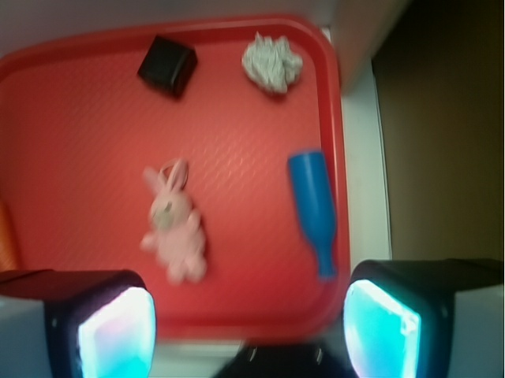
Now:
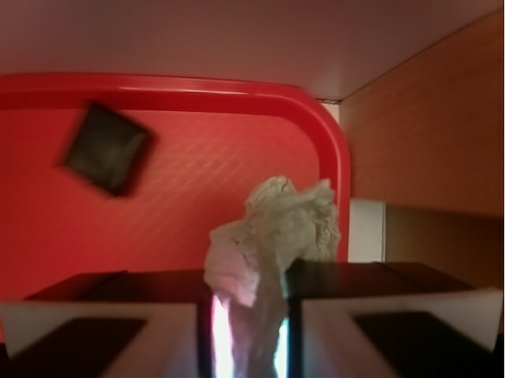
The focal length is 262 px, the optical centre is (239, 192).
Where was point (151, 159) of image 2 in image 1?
[195, 76]
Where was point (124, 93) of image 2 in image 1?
[177, 32]
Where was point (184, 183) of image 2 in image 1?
[218, 90]
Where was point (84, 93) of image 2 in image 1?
[154, 35]
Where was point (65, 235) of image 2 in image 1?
[140, 129]
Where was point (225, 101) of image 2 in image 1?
[243, 32]
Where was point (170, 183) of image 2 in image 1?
[208, 91]
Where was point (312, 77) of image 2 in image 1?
[299, 4]
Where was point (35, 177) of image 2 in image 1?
[123, 93]
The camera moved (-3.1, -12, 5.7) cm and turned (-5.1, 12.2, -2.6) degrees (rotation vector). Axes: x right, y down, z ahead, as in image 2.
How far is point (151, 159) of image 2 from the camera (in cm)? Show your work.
Same point in image 1: (195, 76)
Lens distortion: small
With the camera's turn undone = (195, 76) rotated by (5.1, -12.2, 2.6) degrees = (138, 35)
Disparity in y = 35 - 159 = -124 px
Pixels from centre = 35 - 192 = -157 px
Depth = (focal length * move down - pixels from centre * move ahead) / disparity = (262 * (-12) - (-157) * 5.7) / (-124) = (-3144 - (-894.9)) / (-124) = -2249.1 / (-124) = 18.1 cm
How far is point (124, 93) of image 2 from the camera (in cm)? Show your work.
Same point in image 1: (177, 32)
Lens distortion: too large to triangulate
Depth by eye ≈ 15.7 cm
